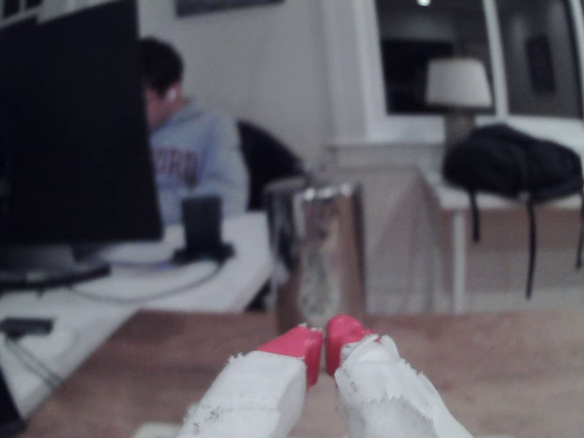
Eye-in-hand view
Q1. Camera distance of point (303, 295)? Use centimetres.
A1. 32.5 centimetres.

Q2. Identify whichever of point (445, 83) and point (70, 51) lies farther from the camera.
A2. Point (445, 83).

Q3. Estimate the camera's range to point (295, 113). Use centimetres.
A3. 60.9 centimetres from the camera.

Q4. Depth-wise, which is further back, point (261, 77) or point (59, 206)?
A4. Point (261, 77) is more distant.

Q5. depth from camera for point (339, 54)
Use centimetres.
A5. The depth is 58.6 centimetres.

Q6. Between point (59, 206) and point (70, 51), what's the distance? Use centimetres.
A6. Around 14.5 centimetres.

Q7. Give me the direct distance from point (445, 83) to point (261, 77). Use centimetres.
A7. Straight line: 22.6 centimetres.

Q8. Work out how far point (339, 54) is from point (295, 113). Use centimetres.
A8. That's roughly 9.3 centimetres.

